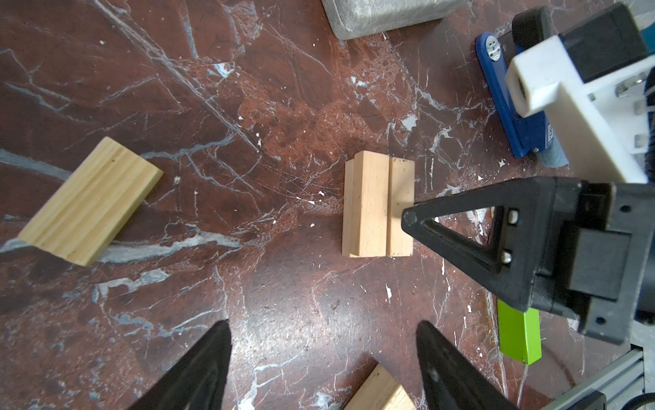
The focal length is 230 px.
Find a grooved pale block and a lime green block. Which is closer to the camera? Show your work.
Grooved pale block: at (367, 218), depth ≈ 17.4 cm
Lime green block: at (519, 332), depth ≈ 26.0 cm
Depths: 17.4 < 26.0
Closer: grooved pale block
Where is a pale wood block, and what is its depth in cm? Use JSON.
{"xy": [73, 227], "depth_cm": 12.0}
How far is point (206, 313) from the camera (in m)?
0.154
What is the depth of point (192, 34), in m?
0.157
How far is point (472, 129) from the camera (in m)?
0.274
